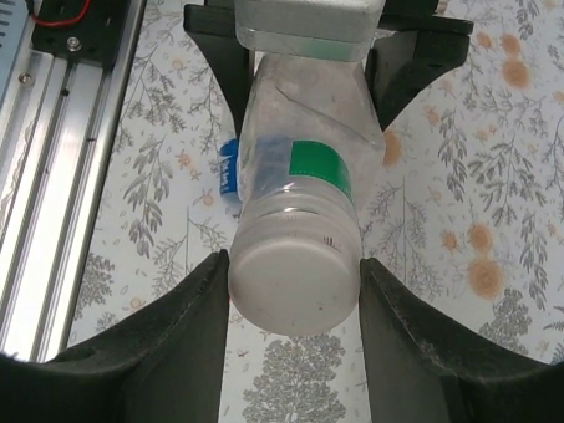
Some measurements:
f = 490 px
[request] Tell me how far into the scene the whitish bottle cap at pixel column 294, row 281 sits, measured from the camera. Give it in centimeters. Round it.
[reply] The depth is 14 centimeters.
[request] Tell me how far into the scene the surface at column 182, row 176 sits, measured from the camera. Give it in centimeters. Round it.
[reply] The depth is 44 centimeters.
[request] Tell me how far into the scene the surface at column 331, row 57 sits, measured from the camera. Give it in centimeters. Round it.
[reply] The depth is 15 centimeters.
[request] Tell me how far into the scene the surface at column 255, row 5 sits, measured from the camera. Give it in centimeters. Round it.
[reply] The depth is 13 centimeters.
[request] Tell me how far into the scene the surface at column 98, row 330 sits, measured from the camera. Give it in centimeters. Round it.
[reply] The depth is 39 centimeters.
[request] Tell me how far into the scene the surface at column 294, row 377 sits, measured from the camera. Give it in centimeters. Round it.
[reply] The depth is 42 centimeters.
